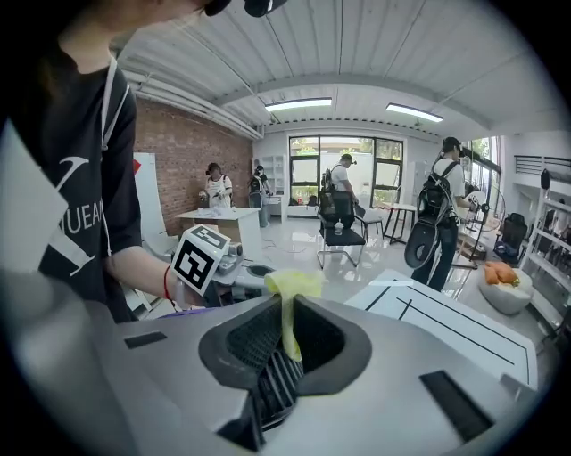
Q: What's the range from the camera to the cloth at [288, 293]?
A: approximately 10 centimeters
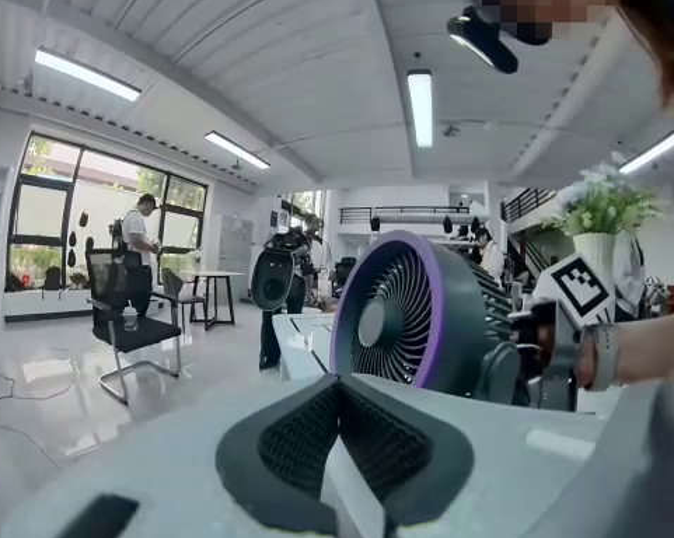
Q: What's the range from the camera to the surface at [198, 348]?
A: approximately 191 centimeters
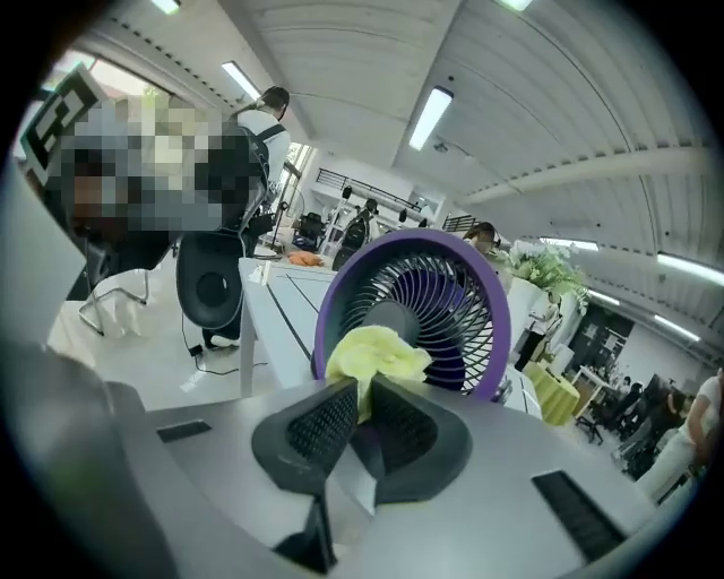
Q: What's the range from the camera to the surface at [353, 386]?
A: approximately 9 centimeters
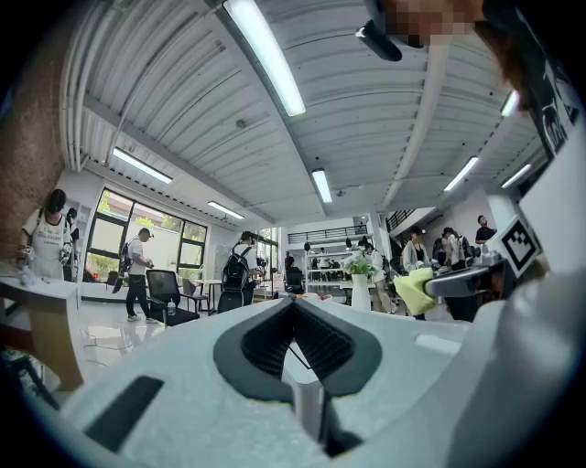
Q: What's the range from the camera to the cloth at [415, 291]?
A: approximately 15 centimeters
